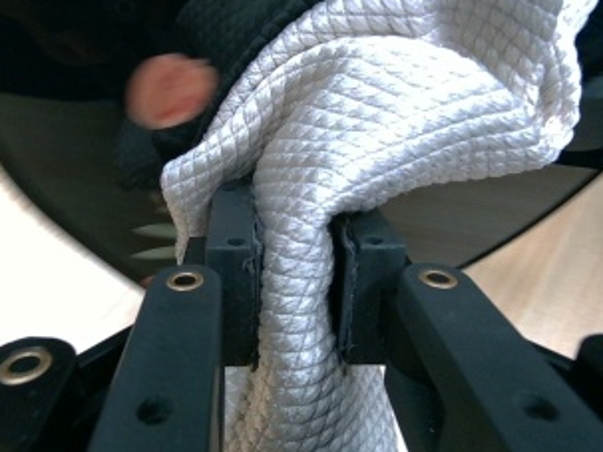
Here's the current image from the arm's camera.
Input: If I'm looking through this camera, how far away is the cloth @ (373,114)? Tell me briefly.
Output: Looks like 87 mm.
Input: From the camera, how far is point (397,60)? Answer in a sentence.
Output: It's roughly 86 mm from the lens.
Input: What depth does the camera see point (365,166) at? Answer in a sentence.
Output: The camera is 87 mm from point (365,166).
